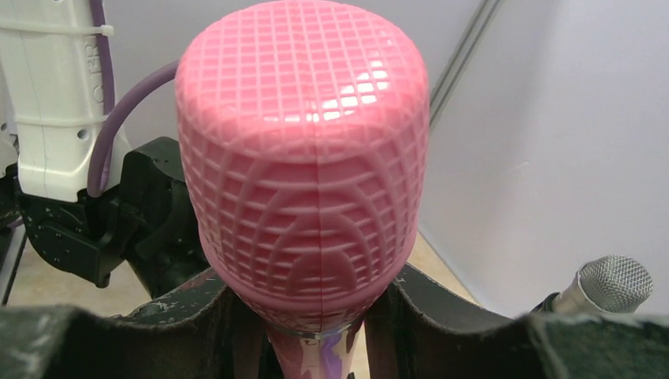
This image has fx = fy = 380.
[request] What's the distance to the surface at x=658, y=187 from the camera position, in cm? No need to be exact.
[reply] 54 centimeters
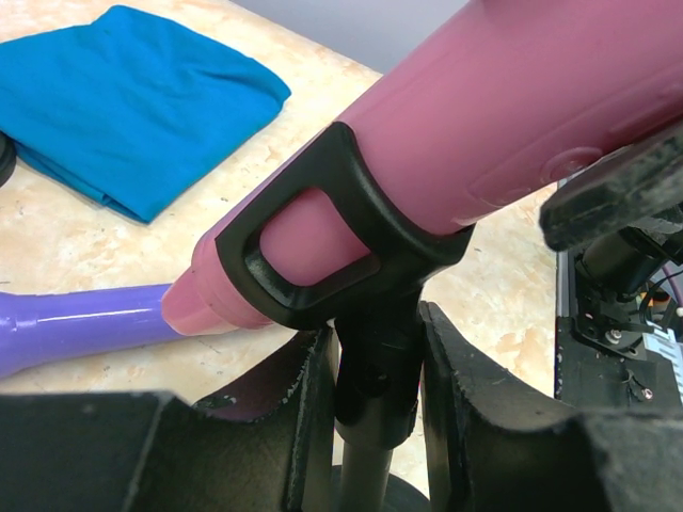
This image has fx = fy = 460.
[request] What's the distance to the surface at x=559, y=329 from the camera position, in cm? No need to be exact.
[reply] 39 centimeters
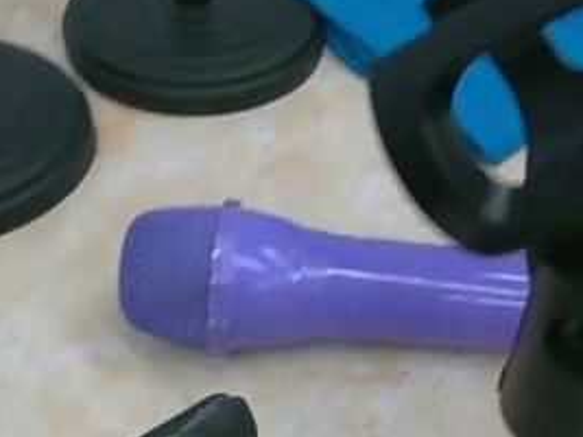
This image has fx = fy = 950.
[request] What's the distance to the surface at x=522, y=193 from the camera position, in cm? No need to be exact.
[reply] 11 centimeters
